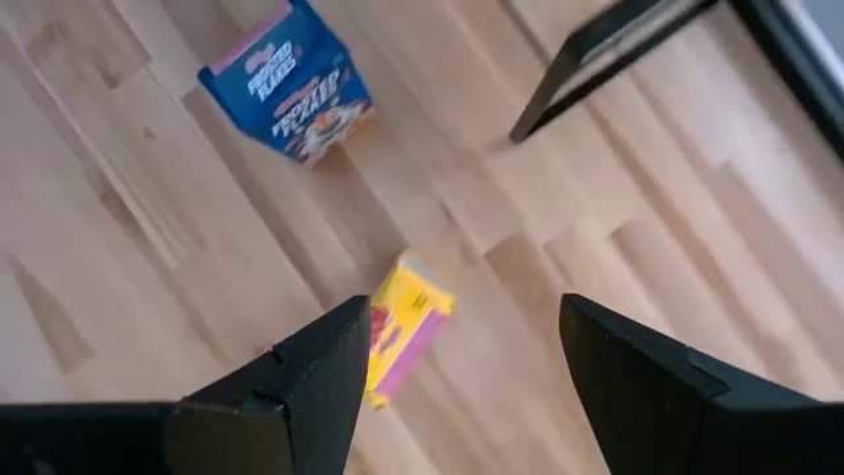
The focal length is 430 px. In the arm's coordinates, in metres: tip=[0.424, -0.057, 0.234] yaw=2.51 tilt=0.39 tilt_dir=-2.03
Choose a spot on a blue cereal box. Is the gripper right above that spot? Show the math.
Blue cereal box: pixel (285, 85)
Spot straight below the gripper: (463, 268)
Offset right in the image ~ -0.096 m
Offset up in the image ~ 0.103 m
Image right, in the arm's axes = (cos(yaw), sin(yaw)) = (cos(2.51), sin(2.51)) = (-0.807, 0.590)
Image up, in the arm's axes = (-sin(yaw), cos(yaw)) = (-0.590, -0.807)
Move = offset right * image right + offset up * image up = -0.096 * (-0.807, 0.590) + 0.103 * (-0.590, -0.807) = (0.017, -0.140) m
Goal = tip + move = (0.424, -0.057) + (0.017, -0.140) = (0.441, -0.197) m
Length of the move = sqrt(0.017**2 + (-0.140)**2) = 0.141 m
Lined up (within 0.02 m)? 0.141 >= 0.02, so no
